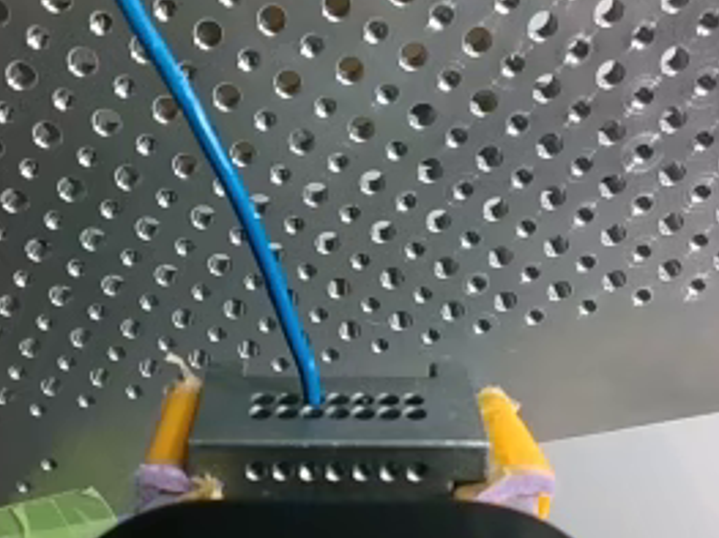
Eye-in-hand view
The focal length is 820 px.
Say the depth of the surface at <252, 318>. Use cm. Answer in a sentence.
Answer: From where the picture was taken, the surface at <252, 318> is about 30.6 cm away.
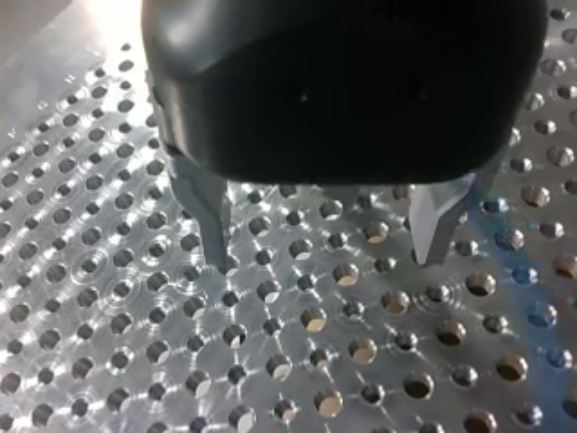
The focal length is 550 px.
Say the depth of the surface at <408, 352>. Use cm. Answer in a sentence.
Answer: From where the picture was taken, the surface at <408, 352> is about 17.3 cm away.
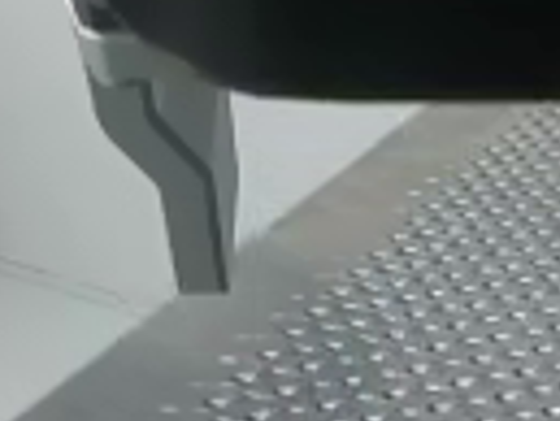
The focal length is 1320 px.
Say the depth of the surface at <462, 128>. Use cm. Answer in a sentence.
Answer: From where the picture was taken, the surface at <462, 128> is about 77.2 cm away.
